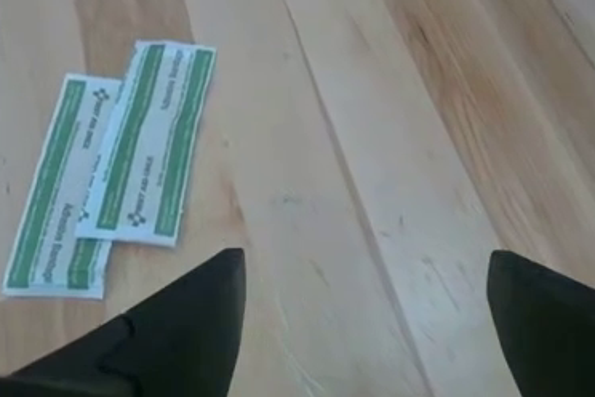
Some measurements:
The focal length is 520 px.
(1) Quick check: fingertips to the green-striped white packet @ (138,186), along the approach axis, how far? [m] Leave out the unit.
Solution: 0.085
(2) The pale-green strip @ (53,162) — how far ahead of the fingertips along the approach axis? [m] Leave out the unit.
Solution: 0.091
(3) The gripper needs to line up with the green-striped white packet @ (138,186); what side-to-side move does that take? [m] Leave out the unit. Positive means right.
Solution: -0.079
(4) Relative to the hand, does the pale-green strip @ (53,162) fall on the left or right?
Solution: left
